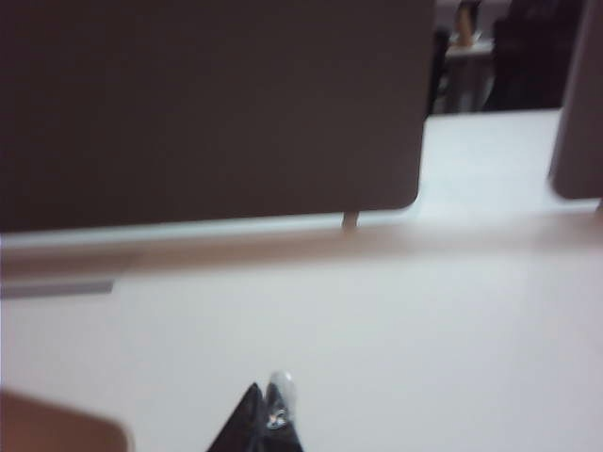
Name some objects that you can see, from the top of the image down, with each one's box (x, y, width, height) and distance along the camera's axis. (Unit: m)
dark brown desk divider: [0, 0, 432, 232], 0.555 m
dark brown desk divider: [550, 0, 53, 199], 0.646 m

